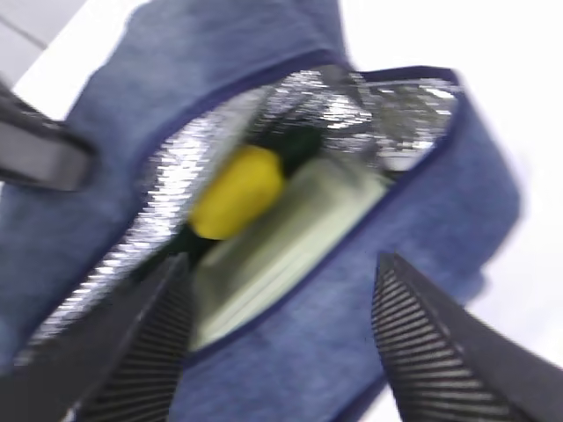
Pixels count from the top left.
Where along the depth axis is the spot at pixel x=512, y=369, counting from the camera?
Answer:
approximately 2.7 inches
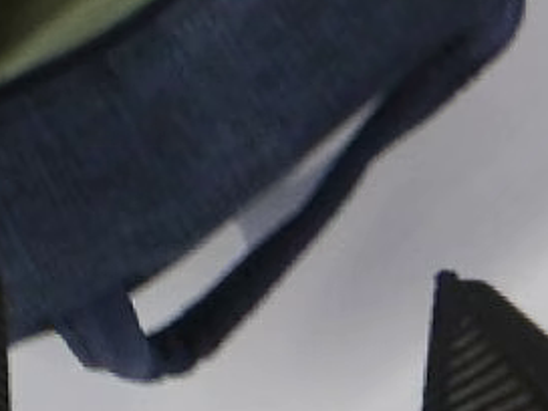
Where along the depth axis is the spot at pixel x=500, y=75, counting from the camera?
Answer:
approximately 13.1 inches
